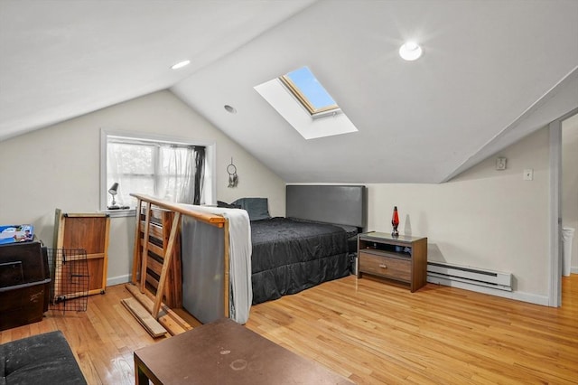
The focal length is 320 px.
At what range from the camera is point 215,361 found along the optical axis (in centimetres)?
127

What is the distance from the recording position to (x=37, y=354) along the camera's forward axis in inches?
57.3

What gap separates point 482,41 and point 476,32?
0.08 m

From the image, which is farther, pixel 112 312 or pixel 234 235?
pixel 112 312

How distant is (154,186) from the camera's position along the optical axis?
4281 mm

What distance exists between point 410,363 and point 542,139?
259 centimetres

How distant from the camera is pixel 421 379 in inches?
76.3

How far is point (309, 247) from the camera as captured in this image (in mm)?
3717

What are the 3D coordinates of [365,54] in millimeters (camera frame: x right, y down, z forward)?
(602, -1087, 2500)

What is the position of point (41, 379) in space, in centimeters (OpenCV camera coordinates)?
(-98, 74, 126)

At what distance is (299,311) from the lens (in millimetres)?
2988

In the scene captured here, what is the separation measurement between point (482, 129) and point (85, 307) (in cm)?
400

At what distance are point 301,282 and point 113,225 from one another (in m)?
2.32

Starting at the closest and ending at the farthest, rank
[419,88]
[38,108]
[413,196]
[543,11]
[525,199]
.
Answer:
[543,11]
[38,108]
[419,88]
[525,199]
[413,196]

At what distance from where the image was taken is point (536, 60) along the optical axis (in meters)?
2.04

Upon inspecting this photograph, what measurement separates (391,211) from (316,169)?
1.21m

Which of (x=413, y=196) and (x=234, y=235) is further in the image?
(x=413, y=196)

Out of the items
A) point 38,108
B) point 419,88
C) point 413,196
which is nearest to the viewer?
point 38,108

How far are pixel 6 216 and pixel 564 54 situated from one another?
4.74 metres

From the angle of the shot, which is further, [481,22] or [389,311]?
[389,311]

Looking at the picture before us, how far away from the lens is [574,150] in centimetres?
434

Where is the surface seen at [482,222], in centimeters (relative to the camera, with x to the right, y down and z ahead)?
(213, 33, 348)

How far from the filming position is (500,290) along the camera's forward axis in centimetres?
335
